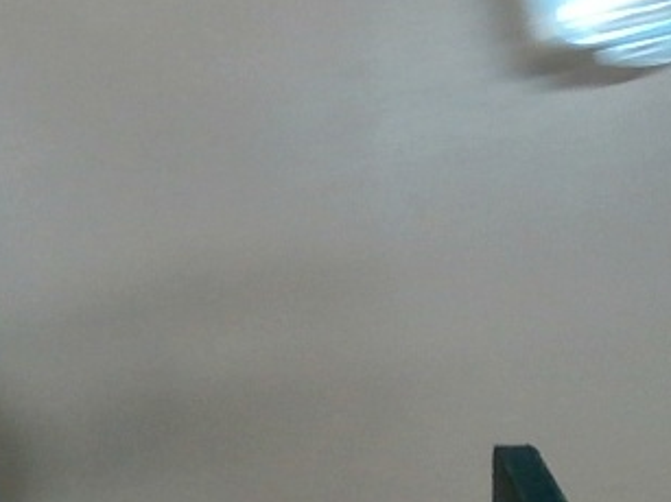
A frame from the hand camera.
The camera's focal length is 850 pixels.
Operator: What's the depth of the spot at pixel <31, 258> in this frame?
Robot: ~53.4 centimeters.
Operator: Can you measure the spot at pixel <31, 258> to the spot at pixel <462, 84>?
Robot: ~29.2 centimeters.
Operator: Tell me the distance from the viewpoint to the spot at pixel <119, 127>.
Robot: ~52.4 centimeters.
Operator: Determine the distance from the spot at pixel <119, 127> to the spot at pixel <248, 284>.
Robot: ~12.8 centimeters.
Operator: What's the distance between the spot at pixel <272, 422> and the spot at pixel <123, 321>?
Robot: ~11.2 centimeters.
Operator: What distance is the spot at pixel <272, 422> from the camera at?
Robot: ~54.1 centimeters.
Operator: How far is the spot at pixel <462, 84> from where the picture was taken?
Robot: ~51.7 centimeters.
